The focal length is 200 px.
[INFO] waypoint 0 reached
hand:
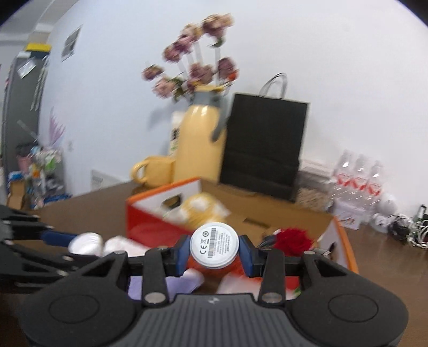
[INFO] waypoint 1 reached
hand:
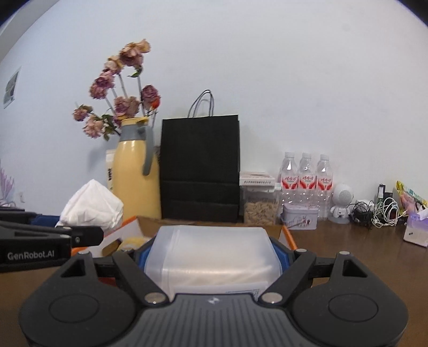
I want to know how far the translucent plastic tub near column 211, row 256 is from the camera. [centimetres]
~10.1 cm
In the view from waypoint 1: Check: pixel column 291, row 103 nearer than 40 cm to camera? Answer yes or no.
no
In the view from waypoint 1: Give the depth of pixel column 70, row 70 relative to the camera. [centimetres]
~73.1 cm
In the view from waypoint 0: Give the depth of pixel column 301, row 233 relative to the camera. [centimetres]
~25.2 cm
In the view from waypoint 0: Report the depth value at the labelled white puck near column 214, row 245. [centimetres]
~13.7 cm
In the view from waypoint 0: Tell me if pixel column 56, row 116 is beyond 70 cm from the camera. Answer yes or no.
yes
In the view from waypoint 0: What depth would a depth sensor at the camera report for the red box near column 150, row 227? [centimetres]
~26.2 cm
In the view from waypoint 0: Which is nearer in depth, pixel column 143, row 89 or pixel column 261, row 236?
pixel column 261, row 236
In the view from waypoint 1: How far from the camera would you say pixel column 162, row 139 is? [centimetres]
~60.7 cm
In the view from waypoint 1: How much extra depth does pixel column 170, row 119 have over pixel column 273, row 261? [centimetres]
~49.9 cm
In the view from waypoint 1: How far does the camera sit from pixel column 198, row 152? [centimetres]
~58.6 cm
